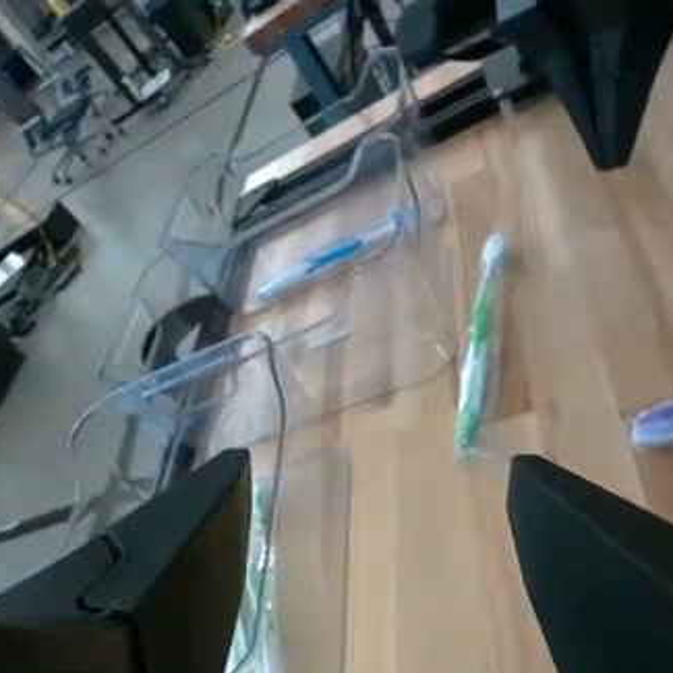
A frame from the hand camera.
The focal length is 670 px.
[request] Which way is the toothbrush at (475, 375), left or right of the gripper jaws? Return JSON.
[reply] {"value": "right"}
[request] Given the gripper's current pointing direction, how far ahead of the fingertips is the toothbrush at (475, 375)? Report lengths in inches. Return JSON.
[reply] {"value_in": 11.8}
